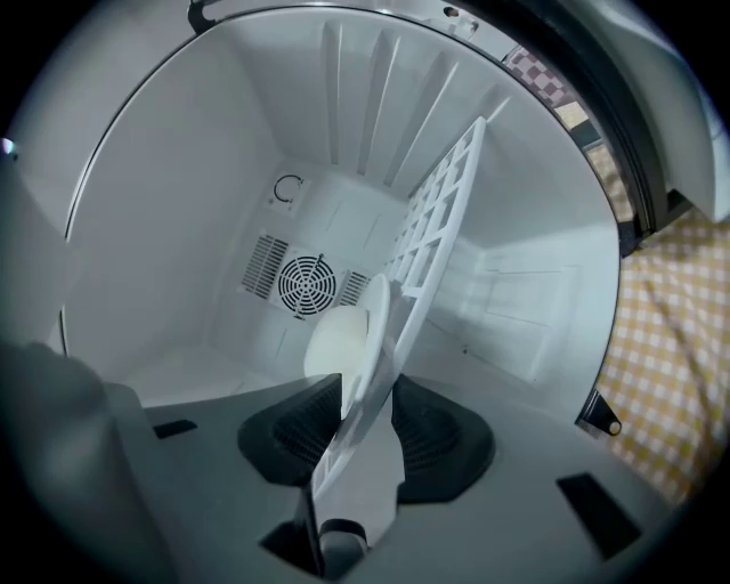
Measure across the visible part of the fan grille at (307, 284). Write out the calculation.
Actual size ≈ 8.6 cm
Endpoints: (282, 302), (331, 269)
Apparent size = √((331 − 282)² + (302 − 269)²) = 59 px
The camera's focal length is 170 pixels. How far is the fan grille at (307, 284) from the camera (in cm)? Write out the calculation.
Distance = focal length × actual size / apparent size = 170 × 8.6 / 59 = 24.8 cm
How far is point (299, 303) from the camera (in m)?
0.24
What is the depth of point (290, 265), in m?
0.23
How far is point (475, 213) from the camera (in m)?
0.20
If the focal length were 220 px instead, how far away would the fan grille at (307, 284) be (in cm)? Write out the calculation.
Distance = focal length × actual size / apparent size = 220 × 8.6 / 59 = 32.1 cm
